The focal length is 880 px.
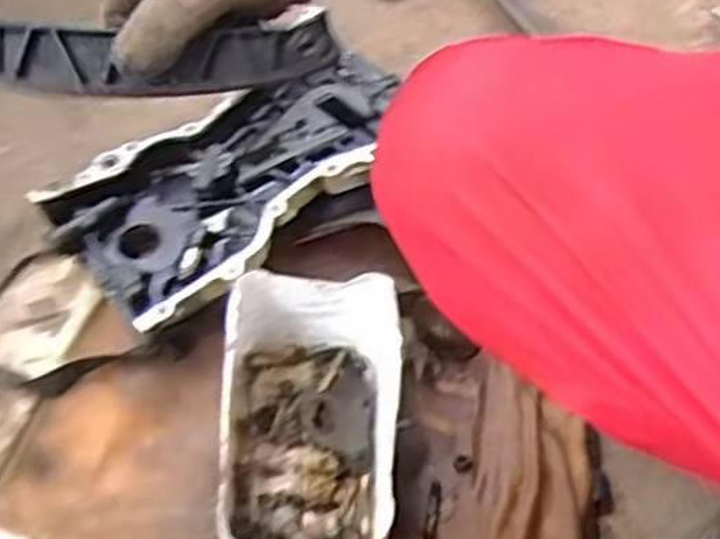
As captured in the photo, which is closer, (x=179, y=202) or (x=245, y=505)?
(x=245, y=505)

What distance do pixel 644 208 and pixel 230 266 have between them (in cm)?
38.6

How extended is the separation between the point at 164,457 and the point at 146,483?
0.076 feet

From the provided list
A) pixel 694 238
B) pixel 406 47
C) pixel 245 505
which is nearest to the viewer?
pixel 694 238

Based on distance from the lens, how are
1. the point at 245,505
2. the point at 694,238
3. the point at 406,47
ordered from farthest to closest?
the point at 406,47, the point at 245,505, the point at 694,238

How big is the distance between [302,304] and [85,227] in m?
0.214

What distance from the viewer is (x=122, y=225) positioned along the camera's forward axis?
0.781 m

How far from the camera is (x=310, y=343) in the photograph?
28.98 inches

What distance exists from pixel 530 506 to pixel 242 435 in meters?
0.225

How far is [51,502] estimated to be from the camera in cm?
65.3

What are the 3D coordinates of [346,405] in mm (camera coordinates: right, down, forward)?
(-11, 107, 699)

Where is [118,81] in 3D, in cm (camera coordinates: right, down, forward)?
(-11.9, -9.3, 42.3)

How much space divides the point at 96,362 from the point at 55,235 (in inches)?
5.06

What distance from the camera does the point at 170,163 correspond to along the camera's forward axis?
0.811 meters

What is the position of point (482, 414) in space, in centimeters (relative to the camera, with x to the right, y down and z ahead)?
(9.6, 11.3, 70.4)

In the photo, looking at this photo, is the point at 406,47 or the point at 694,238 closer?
the point at 694,238

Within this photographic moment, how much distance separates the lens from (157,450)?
0.687 m

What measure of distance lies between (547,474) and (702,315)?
31.7 cm

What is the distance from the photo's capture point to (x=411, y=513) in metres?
0.680

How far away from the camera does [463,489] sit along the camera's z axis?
0.675 m

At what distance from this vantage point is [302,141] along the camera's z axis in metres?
0.830

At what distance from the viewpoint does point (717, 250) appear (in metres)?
0.397

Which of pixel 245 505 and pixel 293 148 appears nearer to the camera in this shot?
pixel 245 505
